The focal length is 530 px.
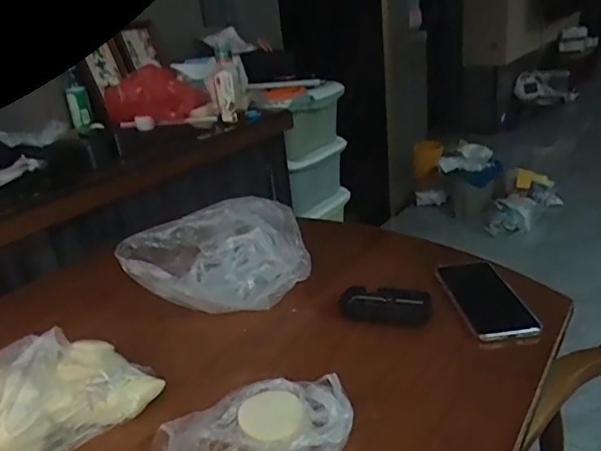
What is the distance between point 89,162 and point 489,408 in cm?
82.9

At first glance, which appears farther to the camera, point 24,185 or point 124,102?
point 124,102

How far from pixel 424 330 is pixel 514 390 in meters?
0.119

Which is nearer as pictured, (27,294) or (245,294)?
(245,294)

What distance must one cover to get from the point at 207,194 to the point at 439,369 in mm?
908

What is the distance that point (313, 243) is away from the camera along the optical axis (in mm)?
837

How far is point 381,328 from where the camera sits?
665 mm

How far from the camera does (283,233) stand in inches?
28.94

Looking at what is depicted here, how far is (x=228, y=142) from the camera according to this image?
1412 millimetres

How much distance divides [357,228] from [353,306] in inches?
7.71

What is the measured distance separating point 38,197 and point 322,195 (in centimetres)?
92.8

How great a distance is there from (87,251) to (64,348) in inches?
20.30

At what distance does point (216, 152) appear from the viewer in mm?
1399

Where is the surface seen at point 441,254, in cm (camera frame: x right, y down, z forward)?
(21.2, 4.3, 80.0)

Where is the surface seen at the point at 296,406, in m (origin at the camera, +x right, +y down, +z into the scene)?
(-0.004, 0.174, 0.513)

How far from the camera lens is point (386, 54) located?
2.790 metres

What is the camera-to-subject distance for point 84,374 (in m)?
0.546

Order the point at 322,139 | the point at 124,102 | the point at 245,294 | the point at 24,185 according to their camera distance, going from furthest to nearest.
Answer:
the point at 322,139 > the point at 124,102 > the point at 24,185 > the point at 245,294

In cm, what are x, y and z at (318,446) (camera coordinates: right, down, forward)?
(1.6, 19.3, 46.4)

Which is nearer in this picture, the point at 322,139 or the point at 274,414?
the point at 274,414

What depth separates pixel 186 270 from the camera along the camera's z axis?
74.7 cm

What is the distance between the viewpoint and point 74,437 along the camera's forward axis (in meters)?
0.509

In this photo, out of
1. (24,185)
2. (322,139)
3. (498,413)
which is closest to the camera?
(498,413)
